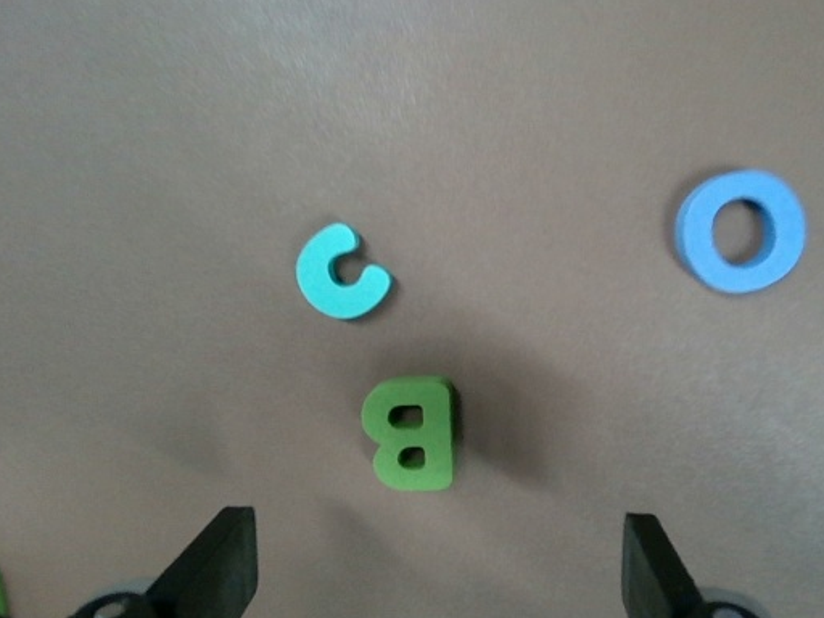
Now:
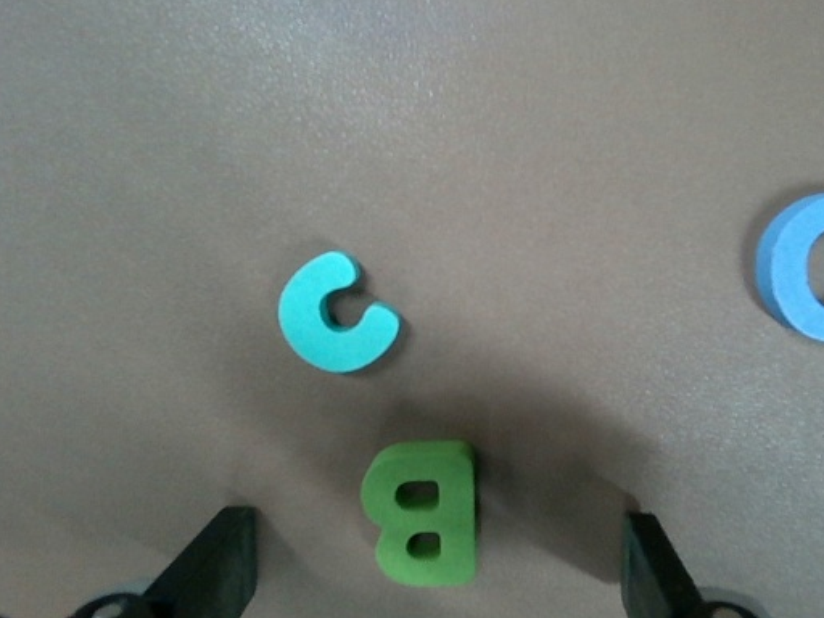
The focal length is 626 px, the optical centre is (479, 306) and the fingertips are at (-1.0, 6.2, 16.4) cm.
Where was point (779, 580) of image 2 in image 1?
[704, 491]
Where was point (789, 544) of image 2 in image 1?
[710, 461]
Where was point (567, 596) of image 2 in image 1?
[527, 502]
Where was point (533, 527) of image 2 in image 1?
[499, 444]
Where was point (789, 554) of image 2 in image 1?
[710, 469]
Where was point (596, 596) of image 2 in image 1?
[551, 503]
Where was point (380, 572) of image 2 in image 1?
[377, 479]
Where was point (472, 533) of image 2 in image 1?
[449, 448]
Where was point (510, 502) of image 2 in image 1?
[480, 422]
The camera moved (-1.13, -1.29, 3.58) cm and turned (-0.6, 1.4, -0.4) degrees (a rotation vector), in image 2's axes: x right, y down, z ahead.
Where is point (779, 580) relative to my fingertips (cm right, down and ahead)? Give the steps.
In image 1: (704, 491)
Lens distortion: small
Corrected for the turn = (704, 491) rotated by (0.6, -1.4, 0.4) degrees = (685, 484)
Parallax in y = 484 - 580 = -96 px
Pixels from centre = 484 - 306 = 178 px
Depth = (focal length * move down - pixels from centre * move ahead) / parallax = (626 * (-1.29) - 178 * 3.58) / (-96) = (-807.54 - 637.24) / (-96) = -1444.78 / (-96) = 15.0 cm
Right of the camera = (x - centre x) * depth / focal length = (779 - 479) * 15.0 / 626 = 7.2 cm
Down from the camera = (y - centre y) * depth / focal length = (580 - 306) * 15.0 / 626 = 6.6 cm
Offset = (right, down, depth) - fingertips = (7.2, 6.6, 15.0) - (-1.0, 6.2, 16.4) = (8.2, 0.4, -1.4) cm
Between the fingers? no
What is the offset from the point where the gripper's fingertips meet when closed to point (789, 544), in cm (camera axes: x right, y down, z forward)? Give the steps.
In image 1: (710, 461)
Lens distortion: small
Corrected for the turn = (710, 461) rotated by (0.6, -1.4, 0.4) degrees = (691, 454)
Parallax in x = 691 - 789 = -98 px
Pixels from centre = 691 - 479 = 212 px
Depth = (focal length * move right - pixels from centre * move ahead) / parallax = (626 * (-1.13) - 212 * 3.58) / (-98) = (-707.38 - 758.96) / (-98) = -1466.34 / (-98) = 15.0 cm
Right of the camera = (x - centre x) * depth / focal length = (789 - 479) * 15.0 / 626 = 7.4 cm
Down from the camera = (y - centre y) * depth / focal length = (544 - 306) * 15.0 / 626 = 5.7 cm
Offset = (right, down, depth) - fingertips = (7.4, 5.7, 15.0) - (-1.0, 6.2, 16.4) = (8.4, -0.5, -1.4) cm
Between the fingers? no
